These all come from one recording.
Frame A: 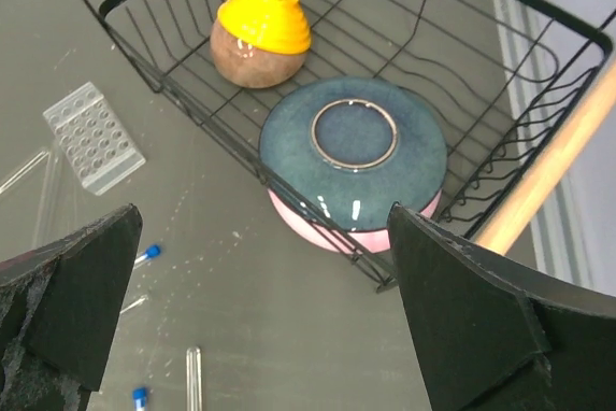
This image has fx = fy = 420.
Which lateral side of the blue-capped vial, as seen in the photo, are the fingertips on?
Right
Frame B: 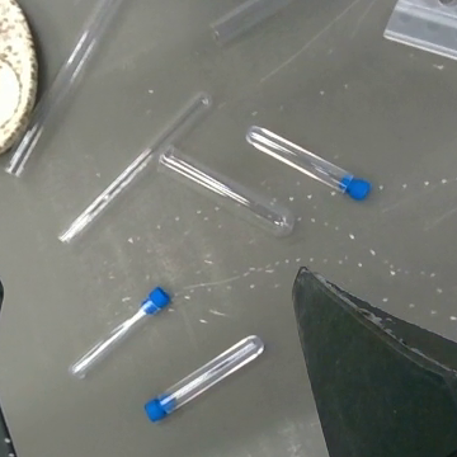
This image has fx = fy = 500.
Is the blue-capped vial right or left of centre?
Left
